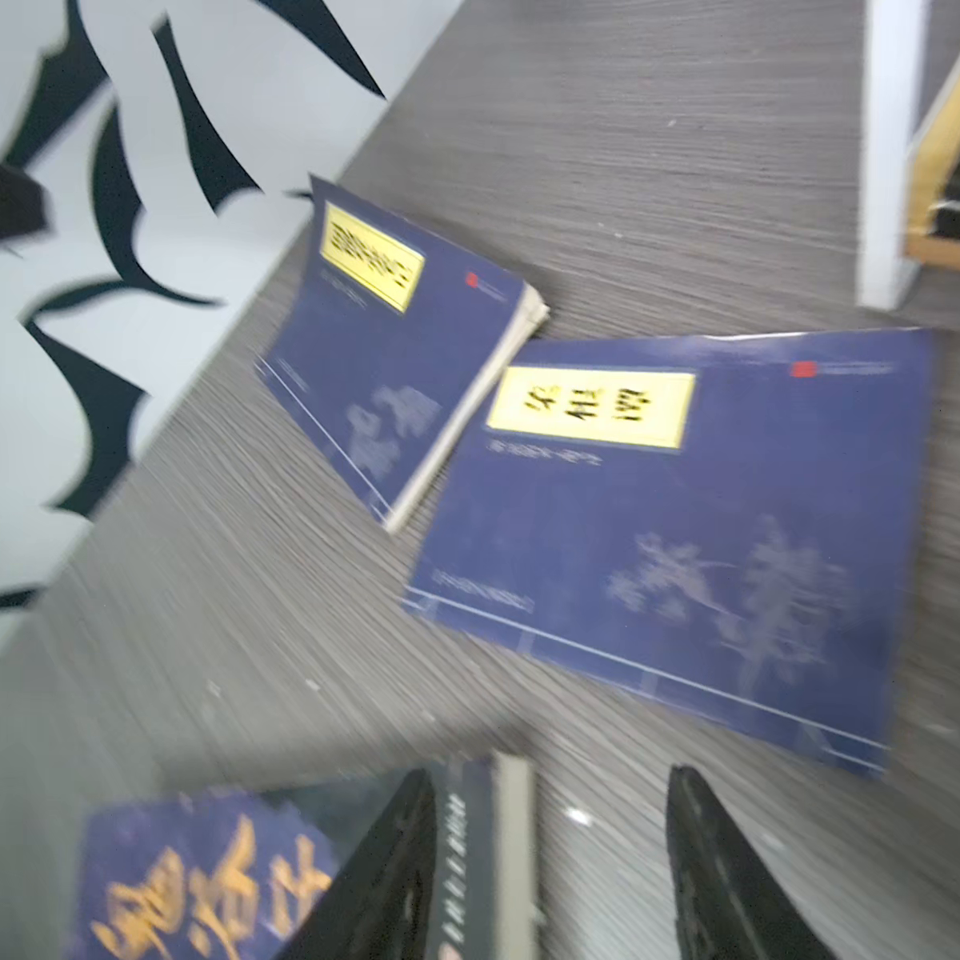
Operator: so is the shelved navy book at pixel [674, 528] left of the tool tip or what
A) No B) Yes
Robot: A) No
Operator: Going 62 mm along the direction the fingers point: short of the shelved navy book at pixel [674, 528] still?
A) No B) Yes
Robot: B) Yes
